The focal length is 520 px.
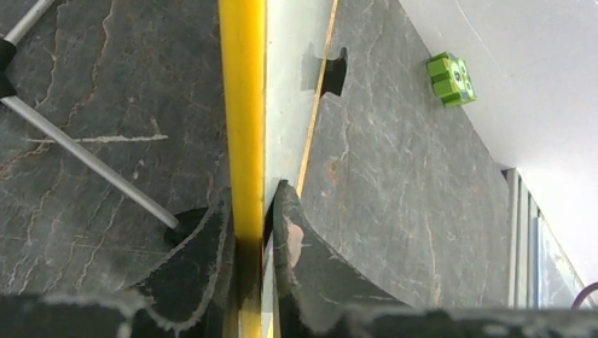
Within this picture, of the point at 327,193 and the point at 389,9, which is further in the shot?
the point at 389,9

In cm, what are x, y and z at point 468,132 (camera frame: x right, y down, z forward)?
(18.2, -4.1, 57.9)

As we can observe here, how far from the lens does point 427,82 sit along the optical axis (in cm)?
52.6

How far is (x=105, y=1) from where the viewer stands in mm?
234

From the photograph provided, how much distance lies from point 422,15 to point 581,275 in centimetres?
45.5

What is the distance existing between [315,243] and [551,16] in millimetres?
520

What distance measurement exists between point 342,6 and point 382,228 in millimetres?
181

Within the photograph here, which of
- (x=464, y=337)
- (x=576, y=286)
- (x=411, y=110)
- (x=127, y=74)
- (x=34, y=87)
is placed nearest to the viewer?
(x=464, y=337)

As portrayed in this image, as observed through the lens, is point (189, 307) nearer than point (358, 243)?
Yes

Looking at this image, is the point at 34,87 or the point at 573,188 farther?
the point at 573,188

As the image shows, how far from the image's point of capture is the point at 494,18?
545 millimetres

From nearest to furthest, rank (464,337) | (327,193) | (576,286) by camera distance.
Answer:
(464,337) → (327,193) → (576,286)

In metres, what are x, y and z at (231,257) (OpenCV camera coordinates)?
(-0.013, 0.016, 0.097)

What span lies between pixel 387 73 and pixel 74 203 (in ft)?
1.05

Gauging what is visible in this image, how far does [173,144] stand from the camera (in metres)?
0.25

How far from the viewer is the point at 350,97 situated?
39.5 centimetres

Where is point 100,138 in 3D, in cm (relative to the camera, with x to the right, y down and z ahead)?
(-8.4, -1.3, 21.5)

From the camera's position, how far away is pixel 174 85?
0.838ft

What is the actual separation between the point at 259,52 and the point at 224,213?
0.06 metres

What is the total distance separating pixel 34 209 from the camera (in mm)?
186

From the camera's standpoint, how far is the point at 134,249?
216 millimetres

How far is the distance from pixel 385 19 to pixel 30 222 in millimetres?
386

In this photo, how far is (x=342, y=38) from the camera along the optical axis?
0.41 m
